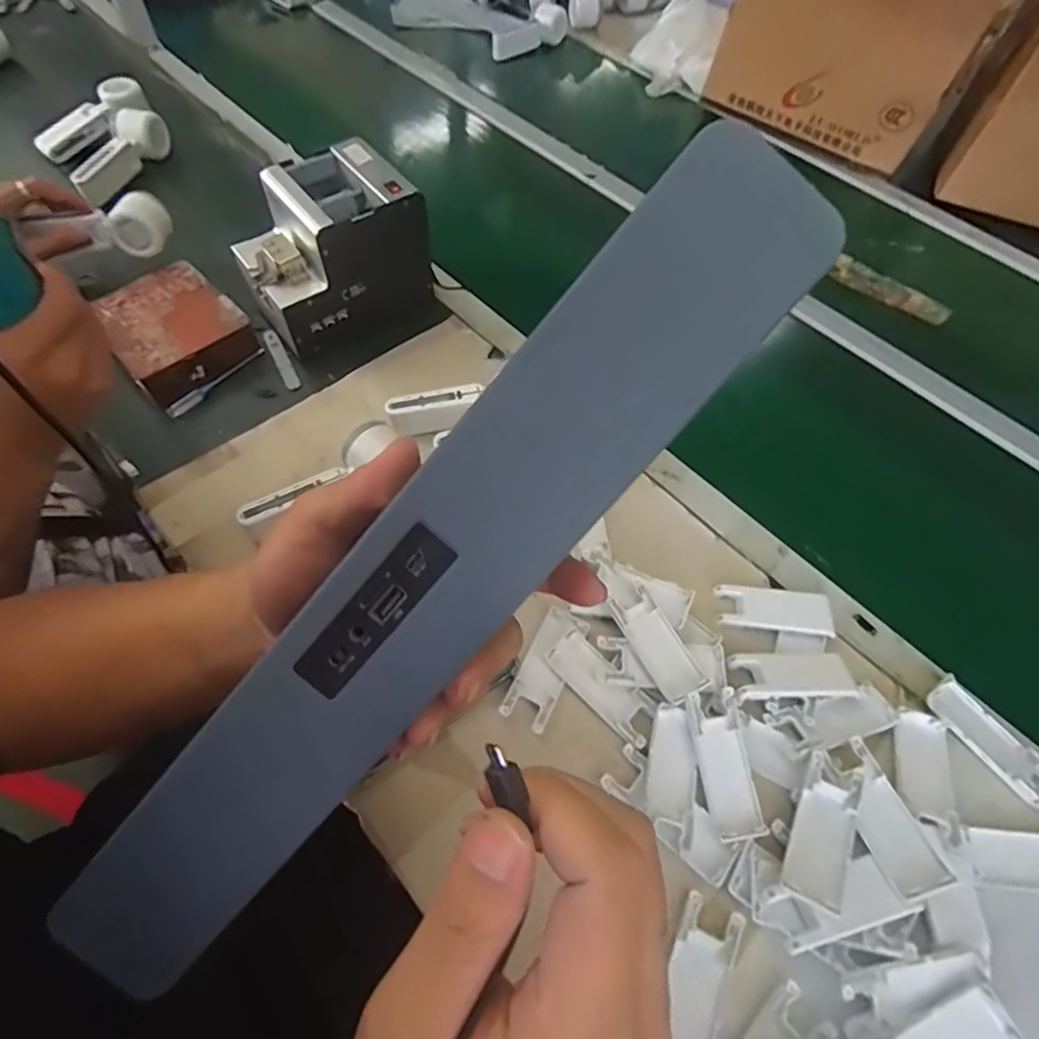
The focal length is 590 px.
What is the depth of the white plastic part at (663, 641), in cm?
50.1
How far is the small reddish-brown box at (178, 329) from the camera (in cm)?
66.2
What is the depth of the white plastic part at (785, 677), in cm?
49.8
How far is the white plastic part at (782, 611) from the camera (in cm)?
53.7
